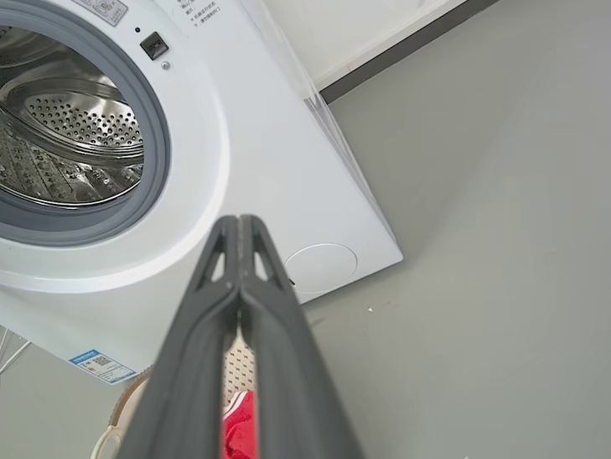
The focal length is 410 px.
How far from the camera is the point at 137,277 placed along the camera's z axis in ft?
1.949

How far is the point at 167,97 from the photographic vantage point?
437 mm

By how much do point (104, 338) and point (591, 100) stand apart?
0.887m

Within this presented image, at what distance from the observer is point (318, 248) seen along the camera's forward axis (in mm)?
609

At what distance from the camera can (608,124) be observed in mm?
677

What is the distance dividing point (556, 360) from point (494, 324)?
0.248 ft

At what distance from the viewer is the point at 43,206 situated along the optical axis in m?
0.580

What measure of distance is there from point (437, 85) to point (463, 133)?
0.589 ft

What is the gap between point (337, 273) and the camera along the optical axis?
65.2 cm

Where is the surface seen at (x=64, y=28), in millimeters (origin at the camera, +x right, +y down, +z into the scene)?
(-237, -200, 366)

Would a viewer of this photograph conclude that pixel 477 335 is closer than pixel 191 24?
No

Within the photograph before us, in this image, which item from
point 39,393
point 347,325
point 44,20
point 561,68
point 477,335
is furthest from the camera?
point 39,393

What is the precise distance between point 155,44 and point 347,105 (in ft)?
2.339

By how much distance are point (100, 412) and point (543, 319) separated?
0.787 meters

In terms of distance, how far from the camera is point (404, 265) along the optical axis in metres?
0.694

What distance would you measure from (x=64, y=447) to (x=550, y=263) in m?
0.926

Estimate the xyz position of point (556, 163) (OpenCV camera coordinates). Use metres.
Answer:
(0.370, -0.100, 0.681)

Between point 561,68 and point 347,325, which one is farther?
point 561,68

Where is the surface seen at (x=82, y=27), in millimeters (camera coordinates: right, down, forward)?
(-221, -202, 372)

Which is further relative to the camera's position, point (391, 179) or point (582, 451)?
point (391, 179)

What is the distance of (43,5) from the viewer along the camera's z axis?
13.80 inches

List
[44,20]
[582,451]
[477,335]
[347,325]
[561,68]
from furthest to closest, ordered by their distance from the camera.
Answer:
1. [561,68]
2. [347,325]
3. [477,335]
4. [582,451]
5. [44,20]

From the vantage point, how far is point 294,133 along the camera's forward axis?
1.557 feet
